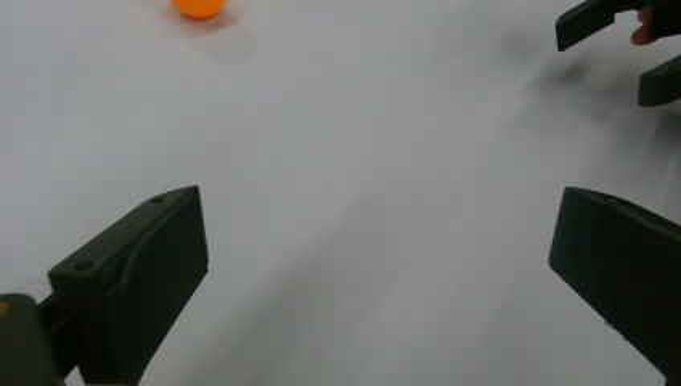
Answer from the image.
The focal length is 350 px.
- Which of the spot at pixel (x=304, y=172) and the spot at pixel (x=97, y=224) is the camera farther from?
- the spot at pixel (x=304, y=172)
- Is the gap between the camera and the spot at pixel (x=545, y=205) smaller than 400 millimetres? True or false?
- true
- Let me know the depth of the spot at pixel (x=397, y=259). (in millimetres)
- roughly 170 millimetres
